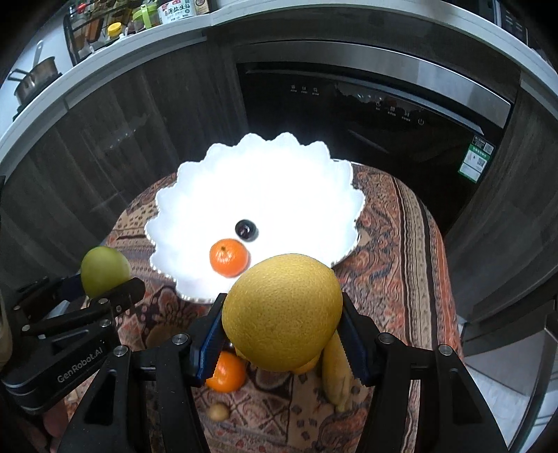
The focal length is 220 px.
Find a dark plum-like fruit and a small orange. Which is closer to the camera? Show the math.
Dark plum-like fruit: pixel (246, 229), depth ≈ 27.2 cm
Small orange: pixel (229, 257), depth ≈ 24.0 cm
Comparison: 24.0 < 27.2
Closer to the camera: small orange
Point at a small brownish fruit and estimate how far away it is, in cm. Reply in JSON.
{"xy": [219, 412], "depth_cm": 15.8}
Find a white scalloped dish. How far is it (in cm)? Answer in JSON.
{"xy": [265, 181], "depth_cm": 33.6}
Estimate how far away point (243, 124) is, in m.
0.562
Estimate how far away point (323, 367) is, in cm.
18.1
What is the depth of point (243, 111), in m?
0.522
